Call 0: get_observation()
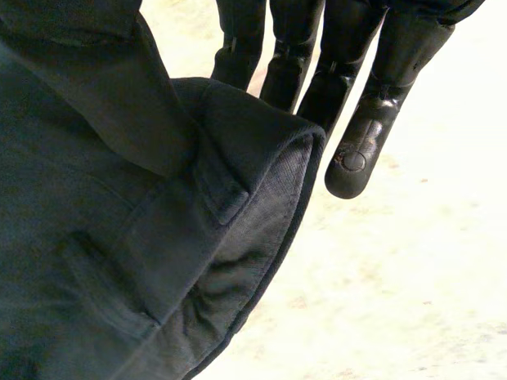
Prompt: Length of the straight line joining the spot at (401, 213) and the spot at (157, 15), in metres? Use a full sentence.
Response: Measured in 3D, the distance from the spot at (401, 213) to the spot at (157, 15) is 0.673 metres.

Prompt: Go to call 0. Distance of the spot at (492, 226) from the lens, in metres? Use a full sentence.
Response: The spot at (492, 226) lies at roughly 0.630 metres from the camera.

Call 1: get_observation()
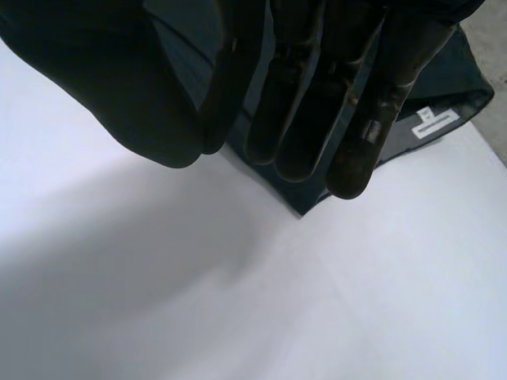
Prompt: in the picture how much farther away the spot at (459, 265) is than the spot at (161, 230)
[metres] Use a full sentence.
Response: Relative to the camera, the spot at (459, 265) is deeper than the spot at (161, 230) by 0.153 metres.

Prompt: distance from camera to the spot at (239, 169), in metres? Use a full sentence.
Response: The depth of the spot at (239, 169) is 0.244 metres.

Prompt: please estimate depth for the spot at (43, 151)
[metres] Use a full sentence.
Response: The spot at (43, 151) sits 0.182 metres from the camera.

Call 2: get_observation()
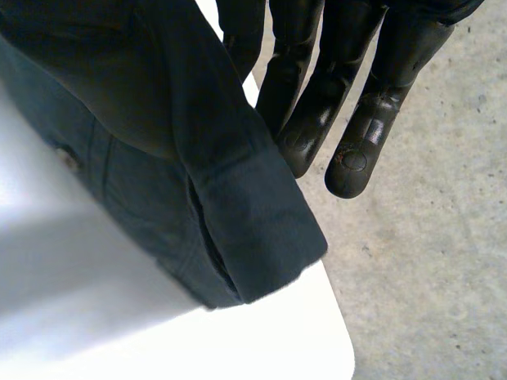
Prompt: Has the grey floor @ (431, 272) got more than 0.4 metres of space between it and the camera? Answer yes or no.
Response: Yes.

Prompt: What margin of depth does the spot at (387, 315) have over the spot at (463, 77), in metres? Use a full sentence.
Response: The range offset of the spot at (387, 315) beyond the spot at (463, 77) is 0.104 metres.

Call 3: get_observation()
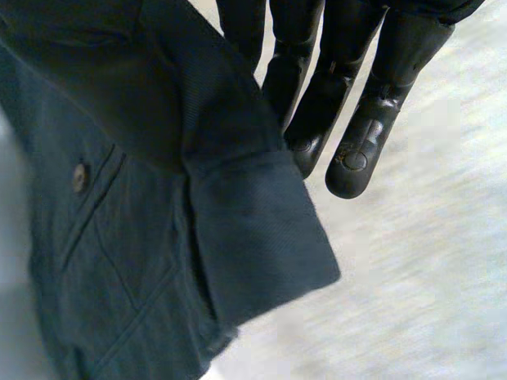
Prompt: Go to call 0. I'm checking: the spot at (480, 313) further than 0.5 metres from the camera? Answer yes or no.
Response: Yes.

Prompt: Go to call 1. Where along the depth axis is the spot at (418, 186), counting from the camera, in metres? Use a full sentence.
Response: In camera coordinates, the spot at (418, 186) has a depth of 0.383 metres.

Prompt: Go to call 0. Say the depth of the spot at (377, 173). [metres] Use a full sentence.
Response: Looking through the camera, the spot at (377, 173) is about 0.656 metres away.

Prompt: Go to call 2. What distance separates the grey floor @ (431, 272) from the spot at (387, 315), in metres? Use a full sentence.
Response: Measured in 3D, the distance from the grey floor @ (431, 272) to the spot at (387, 315) is 0.136 metres.

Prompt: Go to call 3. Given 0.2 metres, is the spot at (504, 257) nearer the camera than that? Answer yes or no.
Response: No.

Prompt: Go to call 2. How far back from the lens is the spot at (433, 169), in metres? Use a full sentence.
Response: Measured from the camera, the spot at (433, 169) is 0.631 metres away.

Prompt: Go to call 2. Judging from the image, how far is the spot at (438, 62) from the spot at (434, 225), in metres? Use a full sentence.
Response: The real-world distance between the spot at (438, 62) and the spot at (434, 225) is approximately 0.313 metres.

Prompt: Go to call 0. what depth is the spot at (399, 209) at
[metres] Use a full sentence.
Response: The spot at (399, 209) sits 0.651 metres from the camera.

